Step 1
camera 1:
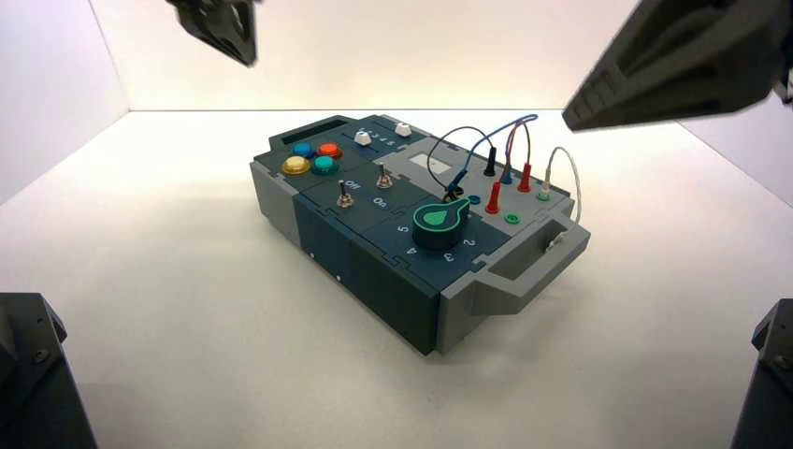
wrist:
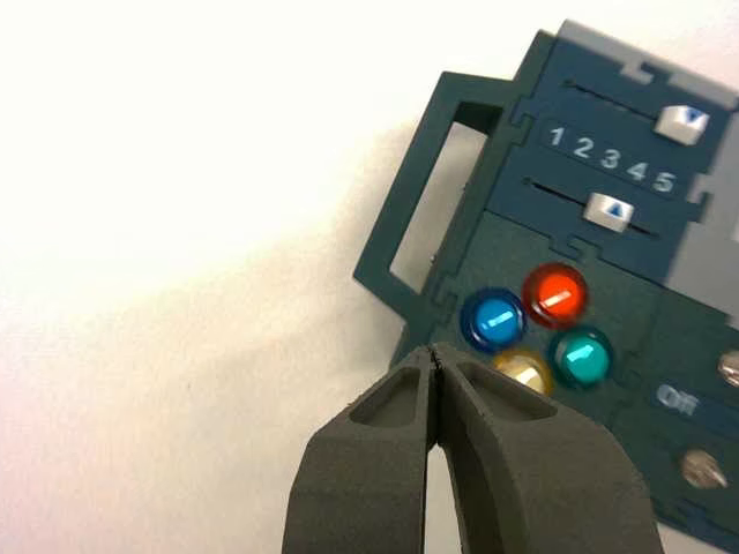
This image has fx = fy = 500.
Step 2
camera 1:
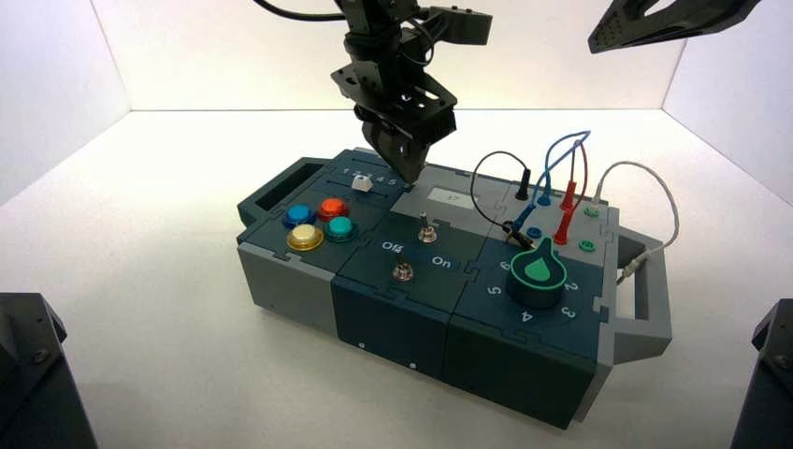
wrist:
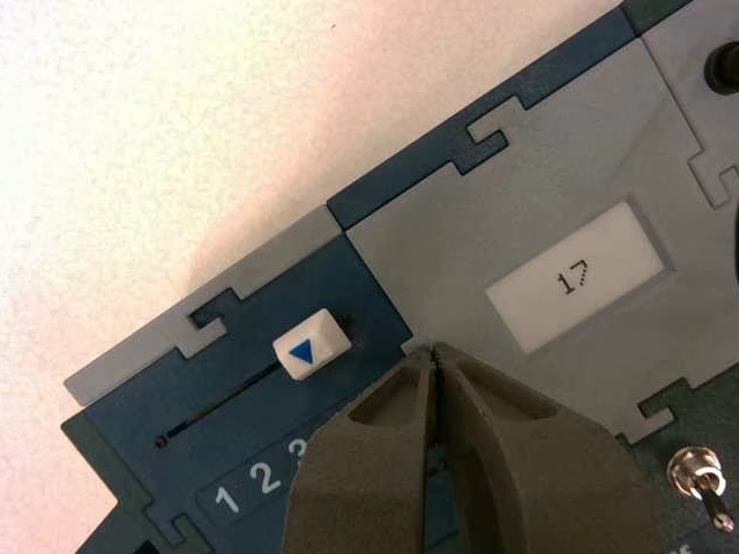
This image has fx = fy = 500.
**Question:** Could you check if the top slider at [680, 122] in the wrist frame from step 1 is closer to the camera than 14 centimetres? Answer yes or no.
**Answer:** No

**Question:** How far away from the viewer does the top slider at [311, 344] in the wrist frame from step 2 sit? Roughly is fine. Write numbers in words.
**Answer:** Fourteen centimetres

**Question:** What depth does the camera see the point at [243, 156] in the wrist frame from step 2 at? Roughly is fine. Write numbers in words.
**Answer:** Twenty-three centimetres

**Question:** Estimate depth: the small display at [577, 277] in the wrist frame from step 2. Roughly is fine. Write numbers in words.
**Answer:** Fifteen centimetres

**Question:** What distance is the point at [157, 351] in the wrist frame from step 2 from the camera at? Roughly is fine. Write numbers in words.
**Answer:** Fifteen centimetres

